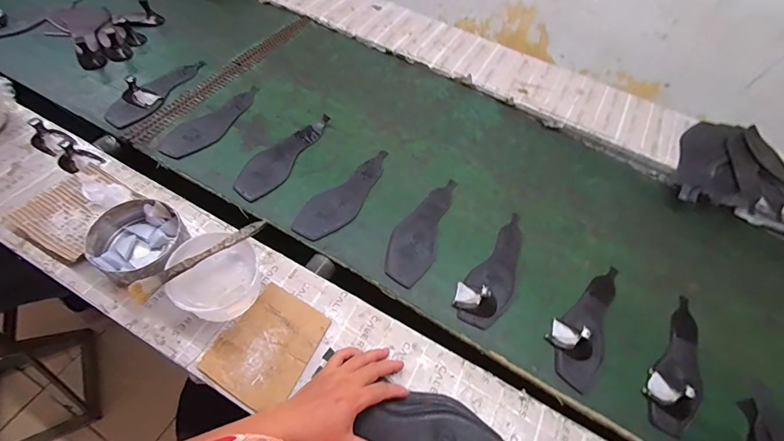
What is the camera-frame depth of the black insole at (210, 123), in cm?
75.9
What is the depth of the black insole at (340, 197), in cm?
68.9
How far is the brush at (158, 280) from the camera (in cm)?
50.7
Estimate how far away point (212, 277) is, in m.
0.490
